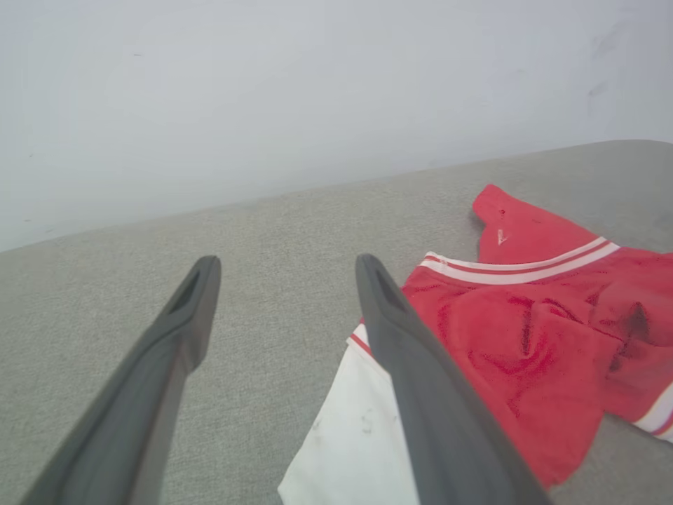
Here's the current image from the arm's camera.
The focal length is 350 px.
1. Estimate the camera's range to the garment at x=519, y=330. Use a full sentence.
From the viewpoint of this photo, the garment at x=519, y=330 is 245 mm away.
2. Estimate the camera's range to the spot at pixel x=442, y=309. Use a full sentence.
From the viewpoint of this photo, the spot at pixel x=442, y=309 is 272 mm away.
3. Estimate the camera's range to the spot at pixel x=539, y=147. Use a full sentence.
From the viewpoint of this photo, the spot at pixel x=539, y=147 is 769 mm away.
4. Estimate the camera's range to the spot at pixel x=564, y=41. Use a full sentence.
From the viewpoint of this photo, the spot at pixel x=564, y=41 is 630 mm away.
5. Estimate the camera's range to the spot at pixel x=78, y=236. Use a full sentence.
From the viewpoint of this photo, the spot at pixel x=78, y=236 is 396 mm away.
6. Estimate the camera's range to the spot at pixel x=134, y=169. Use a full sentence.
From the viewpoint of this photo, the spot at pixel x=134, y=169 is 536 mm away.
